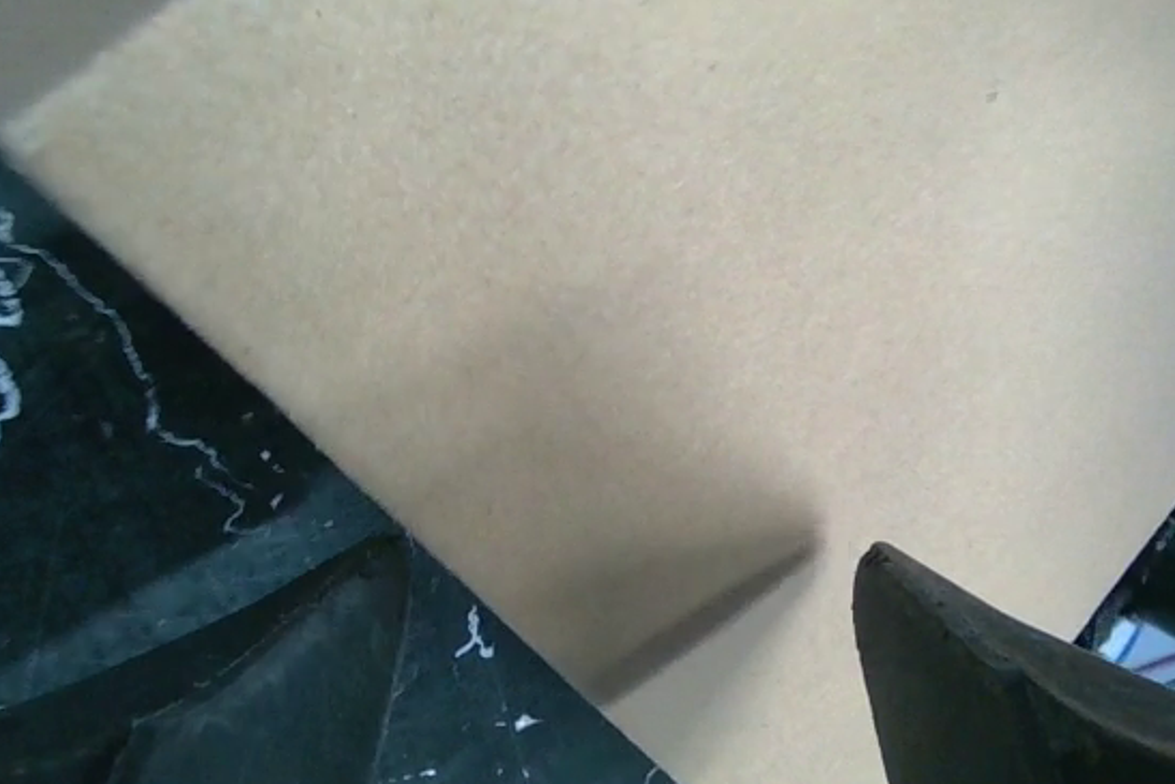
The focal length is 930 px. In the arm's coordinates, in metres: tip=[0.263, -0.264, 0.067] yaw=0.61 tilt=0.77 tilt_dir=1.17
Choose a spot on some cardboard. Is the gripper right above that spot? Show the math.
Cardboard: pixel (694, 228)
Spot straight below the gripper: (628, 557)
Gap right in the image ≈ -0.002 m
Gap up in the image ≈ 0.057 m
Image right, in the arm's axes = (cos(yaw), sin(yaw)) = (cos(0.61), sin(0.61)) = (0.820, 0.573)
Image up, in the arm's axes = (-sin(yaw), cos(yaw)) = (-0.573, 0.820)
Move = gap right * image right + gap up * image up = -0.002 * (0.820, 0.573) + 0.057 * (-0.573, 0.820) = (-0.034, 0.046) m
New position = tip + move = (0.263, -0.264) + (-0.034, 0.046) = (0.229, -0.218) m
Length of the move = sqrt((-0.034)^2 + 0.046^2) = 0.057 m
Lined up (within 0.02 m)? 0.057 >= 0.02, so no
